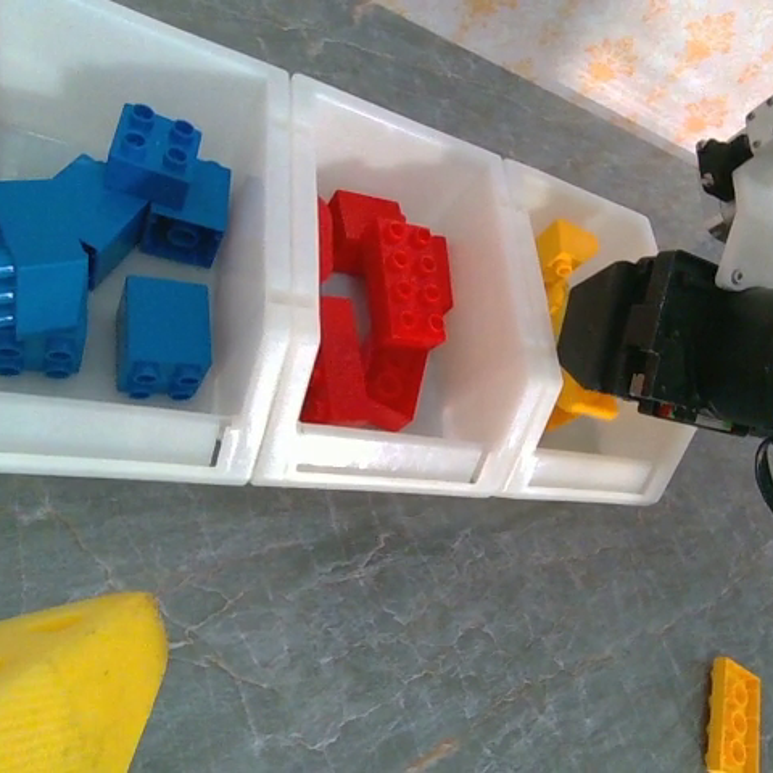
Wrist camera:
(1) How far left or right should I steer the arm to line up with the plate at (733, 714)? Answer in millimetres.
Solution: 155 mm to the right
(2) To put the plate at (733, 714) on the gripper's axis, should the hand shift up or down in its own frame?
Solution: down
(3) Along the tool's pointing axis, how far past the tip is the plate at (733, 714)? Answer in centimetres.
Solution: 18.0 cm
